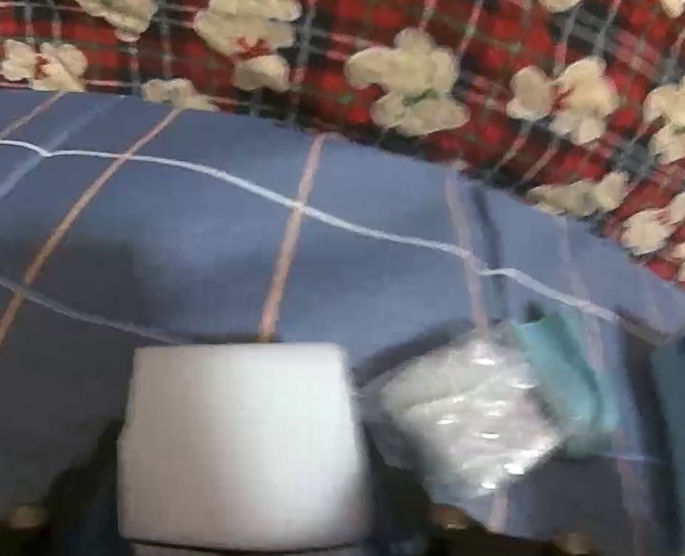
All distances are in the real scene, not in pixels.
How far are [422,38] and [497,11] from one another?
1.89 inches

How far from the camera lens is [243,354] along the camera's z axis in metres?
0.113

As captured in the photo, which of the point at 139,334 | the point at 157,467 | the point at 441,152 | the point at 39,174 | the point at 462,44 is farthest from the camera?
the point at 441,152

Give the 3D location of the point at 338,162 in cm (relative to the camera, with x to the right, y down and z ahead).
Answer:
(0.0, -6.6, 25.0)

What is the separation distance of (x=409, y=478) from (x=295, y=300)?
0.095 meters

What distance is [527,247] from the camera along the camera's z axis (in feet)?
0.860

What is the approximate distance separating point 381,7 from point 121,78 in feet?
0.576

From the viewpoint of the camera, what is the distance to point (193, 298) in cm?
15.6

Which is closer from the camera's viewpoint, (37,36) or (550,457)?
(550,457)

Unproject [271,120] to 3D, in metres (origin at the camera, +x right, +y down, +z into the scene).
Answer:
(-0.041, -0.100, 0.267)

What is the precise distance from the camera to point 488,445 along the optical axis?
4.80 inches

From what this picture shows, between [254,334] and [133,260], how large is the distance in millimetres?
56

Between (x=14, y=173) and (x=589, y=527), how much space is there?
306mm

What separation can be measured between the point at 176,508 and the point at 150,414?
0.025 meters

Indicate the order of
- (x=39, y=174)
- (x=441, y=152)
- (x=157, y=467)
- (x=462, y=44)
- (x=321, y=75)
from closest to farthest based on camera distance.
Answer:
(x=157, y=467) → (x=39, y=174) → (x=462, y=44) → (x=321, y=75) → (x=441, y=152)

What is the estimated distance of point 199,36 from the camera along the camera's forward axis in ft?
0.743

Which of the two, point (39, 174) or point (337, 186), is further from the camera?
point (337, 186)

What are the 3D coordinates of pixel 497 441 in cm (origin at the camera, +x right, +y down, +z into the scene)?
(4.9, 4.7, 12.4)

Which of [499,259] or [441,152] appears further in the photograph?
[441,152]

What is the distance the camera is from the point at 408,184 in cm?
25.9

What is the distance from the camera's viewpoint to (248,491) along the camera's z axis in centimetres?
8.8

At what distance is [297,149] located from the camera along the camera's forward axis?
0.248 metres

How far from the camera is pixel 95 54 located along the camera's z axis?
0.238m
